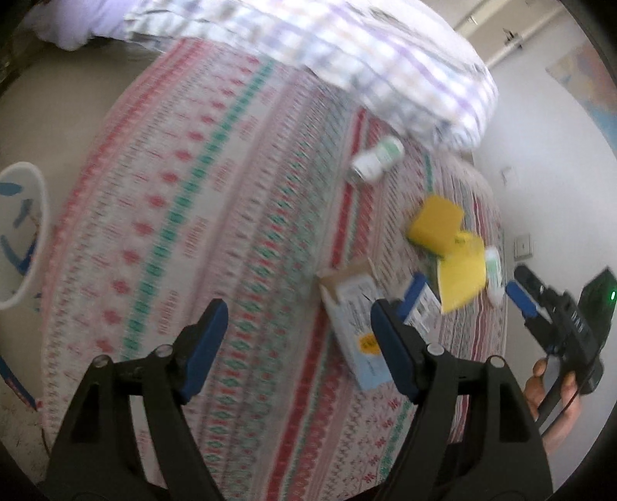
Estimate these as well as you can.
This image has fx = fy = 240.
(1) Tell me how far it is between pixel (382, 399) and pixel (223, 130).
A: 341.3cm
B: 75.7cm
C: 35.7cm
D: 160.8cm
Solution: C
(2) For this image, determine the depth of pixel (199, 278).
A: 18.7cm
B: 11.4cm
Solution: A
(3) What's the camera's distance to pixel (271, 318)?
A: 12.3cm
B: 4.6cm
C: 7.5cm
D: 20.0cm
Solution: D
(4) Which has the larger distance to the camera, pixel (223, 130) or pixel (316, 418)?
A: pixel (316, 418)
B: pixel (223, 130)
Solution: B
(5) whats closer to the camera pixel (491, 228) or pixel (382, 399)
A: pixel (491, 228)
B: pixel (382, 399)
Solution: B
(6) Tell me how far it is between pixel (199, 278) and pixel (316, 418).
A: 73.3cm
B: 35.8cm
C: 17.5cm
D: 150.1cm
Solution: C
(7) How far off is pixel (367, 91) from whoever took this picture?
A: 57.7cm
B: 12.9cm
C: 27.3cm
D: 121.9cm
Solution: C
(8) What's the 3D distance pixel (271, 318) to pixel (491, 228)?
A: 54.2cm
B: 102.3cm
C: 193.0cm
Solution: A
